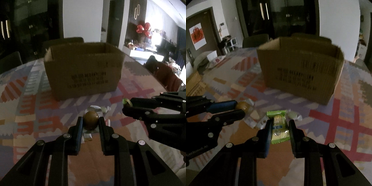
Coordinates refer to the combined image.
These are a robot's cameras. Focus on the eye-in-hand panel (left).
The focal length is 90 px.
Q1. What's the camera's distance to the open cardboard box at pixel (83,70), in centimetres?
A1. About 23.2 centimetres

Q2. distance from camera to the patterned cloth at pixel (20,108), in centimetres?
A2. About 25.0 centimetres

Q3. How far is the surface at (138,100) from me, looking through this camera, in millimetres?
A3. About 145 millimetres

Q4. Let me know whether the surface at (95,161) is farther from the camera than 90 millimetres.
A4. Yes

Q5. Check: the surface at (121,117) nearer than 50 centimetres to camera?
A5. Yes

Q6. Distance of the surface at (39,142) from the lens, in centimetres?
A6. About 5.8 centimetres

